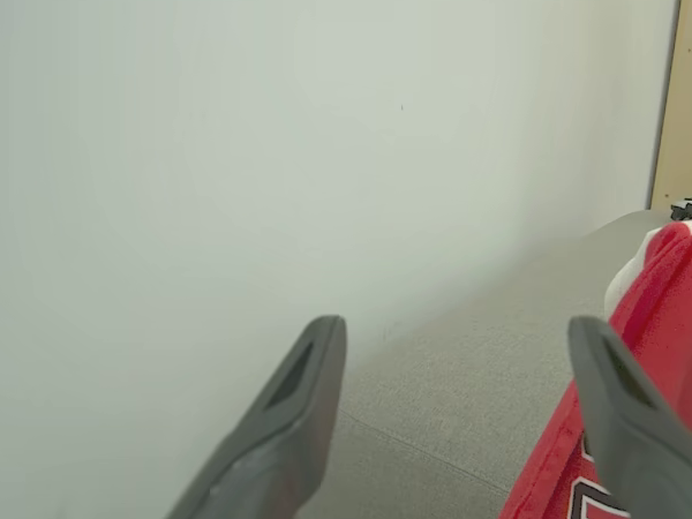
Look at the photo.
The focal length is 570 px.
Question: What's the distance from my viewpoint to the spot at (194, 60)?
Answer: around 708 millimetres

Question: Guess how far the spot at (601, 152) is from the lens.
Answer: around 1594 millimetres

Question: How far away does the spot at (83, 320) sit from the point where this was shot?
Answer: around 677 millimetres

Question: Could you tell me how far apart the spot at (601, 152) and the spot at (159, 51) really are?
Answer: around 1337 millimetres

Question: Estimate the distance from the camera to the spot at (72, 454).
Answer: around 689 millimetres

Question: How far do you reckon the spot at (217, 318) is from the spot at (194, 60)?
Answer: around 322 millimetres

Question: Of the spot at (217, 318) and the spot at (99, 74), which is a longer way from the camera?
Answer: the spot at (217, 318)

